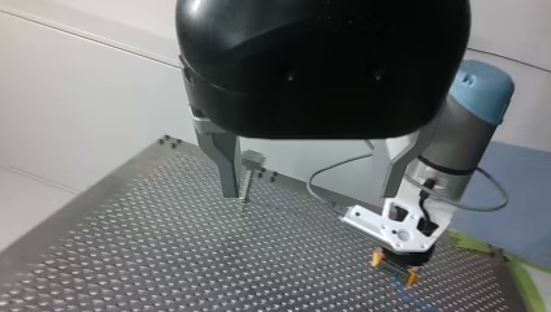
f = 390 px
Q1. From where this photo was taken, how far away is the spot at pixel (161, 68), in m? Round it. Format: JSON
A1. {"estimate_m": 1.37}

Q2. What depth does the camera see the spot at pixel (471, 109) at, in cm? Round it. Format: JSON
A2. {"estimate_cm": 40}

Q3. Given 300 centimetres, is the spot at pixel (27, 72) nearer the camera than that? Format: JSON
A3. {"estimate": true}

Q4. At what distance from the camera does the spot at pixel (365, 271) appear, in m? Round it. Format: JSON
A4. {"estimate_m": 0.70}

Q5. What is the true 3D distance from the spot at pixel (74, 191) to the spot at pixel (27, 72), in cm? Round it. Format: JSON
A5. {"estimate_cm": 52}

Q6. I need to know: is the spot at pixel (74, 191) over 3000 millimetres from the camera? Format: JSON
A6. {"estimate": false}

